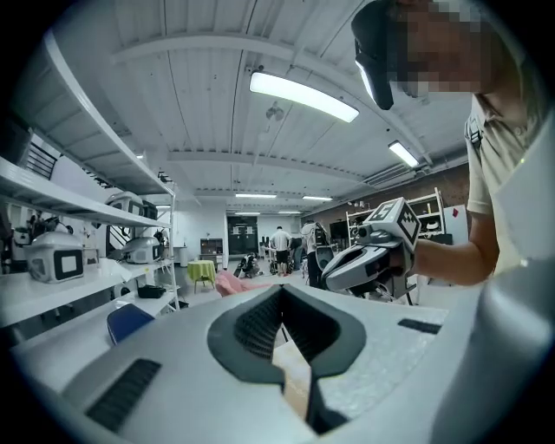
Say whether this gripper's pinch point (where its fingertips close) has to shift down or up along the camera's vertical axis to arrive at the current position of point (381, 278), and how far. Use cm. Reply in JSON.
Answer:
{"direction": "down", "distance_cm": 4.5}

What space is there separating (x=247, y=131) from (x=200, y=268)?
279.0cm

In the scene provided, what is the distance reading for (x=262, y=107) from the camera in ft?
4.512

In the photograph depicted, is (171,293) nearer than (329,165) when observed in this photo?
Yes

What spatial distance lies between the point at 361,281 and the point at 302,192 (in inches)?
174.69

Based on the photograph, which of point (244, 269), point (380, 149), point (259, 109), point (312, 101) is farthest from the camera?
point (244, 269)

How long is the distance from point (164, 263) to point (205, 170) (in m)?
2.333

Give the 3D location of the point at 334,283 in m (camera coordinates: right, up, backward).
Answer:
(0.078, -0.087, -0.164)

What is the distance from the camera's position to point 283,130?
5.938 feet

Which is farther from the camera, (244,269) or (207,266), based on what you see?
(244,269)

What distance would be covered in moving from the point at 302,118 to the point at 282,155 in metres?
0.927

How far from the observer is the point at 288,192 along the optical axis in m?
4.343

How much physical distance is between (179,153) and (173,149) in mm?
155

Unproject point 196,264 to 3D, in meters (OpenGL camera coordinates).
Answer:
(-1.773, -0.943, -2.503)

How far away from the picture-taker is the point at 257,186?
376.4 cm

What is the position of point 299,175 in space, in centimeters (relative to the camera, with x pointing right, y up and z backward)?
(55.0, 116.0, -323.5)

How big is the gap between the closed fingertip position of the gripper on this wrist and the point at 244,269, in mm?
3924

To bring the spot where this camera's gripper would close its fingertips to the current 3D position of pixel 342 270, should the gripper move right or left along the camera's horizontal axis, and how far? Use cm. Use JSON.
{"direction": "right", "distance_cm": 8.4}

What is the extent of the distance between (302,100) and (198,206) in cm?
459.6

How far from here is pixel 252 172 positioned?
9.728ft

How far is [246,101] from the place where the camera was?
127.8 cm

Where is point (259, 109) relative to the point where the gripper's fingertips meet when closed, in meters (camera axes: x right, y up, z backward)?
(-0.251, 1.518, -1.303)

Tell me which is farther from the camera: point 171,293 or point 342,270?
point 171,293

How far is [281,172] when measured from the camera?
3.054 m

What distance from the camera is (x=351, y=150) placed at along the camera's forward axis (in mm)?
2213

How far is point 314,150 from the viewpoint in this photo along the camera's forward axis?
7.531ft

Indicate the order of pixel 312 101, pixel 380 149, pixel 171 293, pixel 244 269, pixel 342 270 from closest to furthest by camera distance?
pixel 342 270 < pixel 312 101 < pixel 171 293 < pixel 380 149 < pixel 244 269
